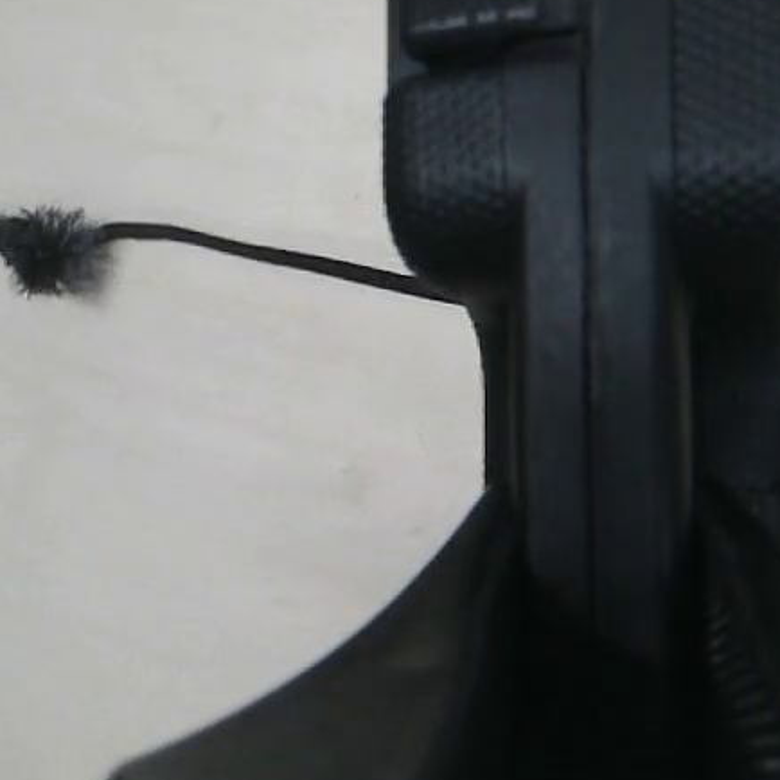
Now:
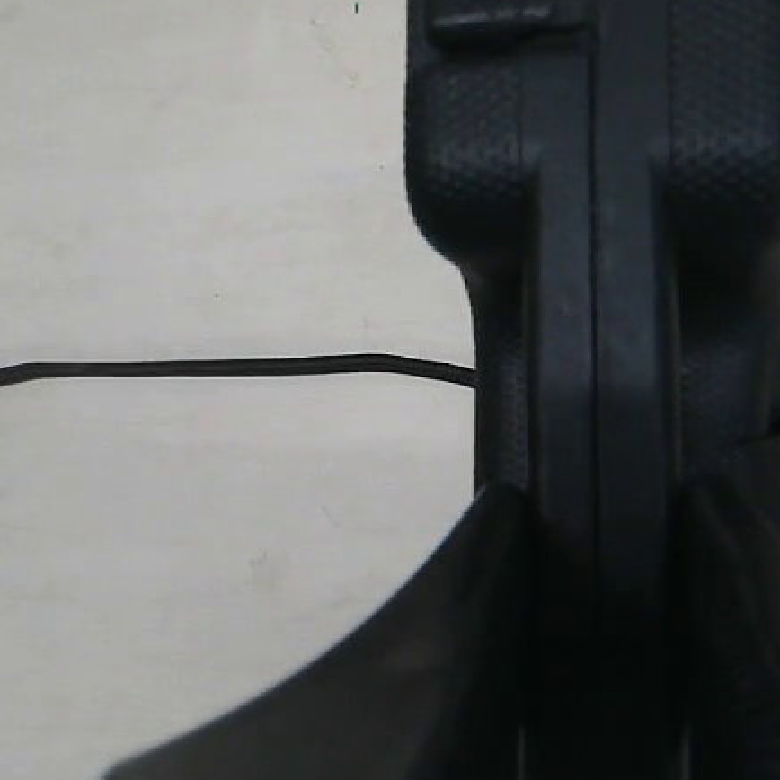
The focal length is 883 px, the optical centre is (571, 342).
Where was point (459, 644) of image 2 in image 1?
on the gripper
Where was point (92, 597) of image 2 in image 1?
[187, 466]
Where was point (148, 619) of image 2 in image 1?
[233, 499]
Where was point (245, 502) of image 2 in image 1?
[342, 410]
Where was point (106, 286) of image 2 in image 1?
[253, 169]
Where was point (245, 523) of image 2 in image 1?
[339, 431]
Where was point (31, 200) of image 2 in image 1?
[198, 68]
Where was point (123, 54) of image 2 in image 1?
out of view
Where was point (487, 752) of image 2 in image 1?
on the gripper
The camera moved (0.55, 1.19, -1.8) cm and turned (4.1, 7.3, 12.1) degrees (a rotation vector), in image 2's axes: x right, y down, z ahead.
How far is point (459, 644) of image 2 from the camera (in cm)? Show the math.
In image 1: it moves with the camera, so can't triangulate
Depth ~ 7.7 cm
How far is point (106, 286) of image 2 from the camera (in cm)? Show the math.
In image 1: (253, 169)
Lens distortion: small
Without the rotation = (253, 169) rotated by (-4.1, -7.3, -12.1) degrees = (99, 311)
Disparity in y = 311 - 286 = 25 px
Pixels from centre = 311 - 342 = -31 px
Depth = (focal length * move down - pixels from centre * move ahead) / disparity = (883 * 1.19 - (-31) * (-1.8)) / 25 = (1050.77 - 55.8) / 25 = 994.97 / 25 = 39.8 cm
